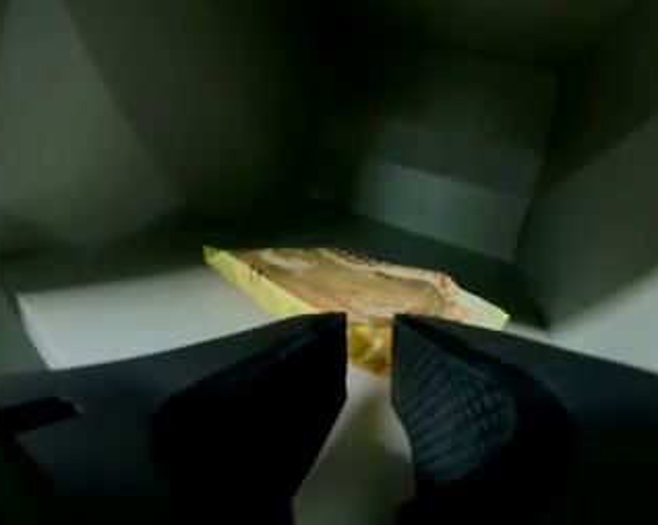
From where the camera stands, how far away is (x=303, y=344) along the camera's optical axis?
95 mm

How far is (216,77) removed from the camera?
0.691 ft

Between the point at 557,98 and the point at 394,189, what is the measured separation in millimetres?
229

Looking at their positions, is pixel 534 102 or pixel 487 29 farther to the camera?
pixel 534 102

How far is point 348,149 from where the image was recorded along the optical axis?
39.4 cm

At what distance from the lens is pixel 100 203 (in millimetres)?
179

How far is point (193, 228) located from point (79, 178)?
11.1 cm

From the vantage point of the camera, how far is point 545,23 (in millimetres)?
160

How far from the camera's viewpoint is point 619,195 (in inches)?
5.29

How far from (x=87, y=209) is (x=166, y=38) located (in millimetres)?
120

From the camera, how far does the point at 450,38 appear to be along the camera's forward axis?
0.255 m

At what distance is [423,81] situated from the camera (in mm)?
321

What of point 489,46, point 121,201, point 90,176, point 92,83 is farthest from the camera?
point 489,46

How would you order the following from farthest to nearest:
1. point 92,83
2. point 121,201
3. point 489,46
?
point 489,46 > point 121,201 > point 92,83

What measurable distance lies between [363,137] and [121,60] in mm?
297

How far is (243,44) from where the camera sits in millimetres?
215

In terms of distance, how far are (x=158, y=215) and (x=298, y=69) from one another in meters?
0.211

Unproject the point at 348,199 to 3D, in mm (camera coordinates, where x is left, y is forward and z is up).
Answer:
(-26, 420, 84)

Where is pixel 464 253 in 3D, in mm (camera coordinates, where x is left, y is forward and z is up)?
(-165, 368, 5)

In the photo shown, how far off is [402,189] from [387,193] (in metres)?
0.020

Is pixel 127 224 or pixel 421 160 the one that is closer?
pixel 127 224

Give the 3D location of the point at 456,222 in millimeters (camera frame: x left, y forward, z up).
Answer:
(-158, 371, 45)
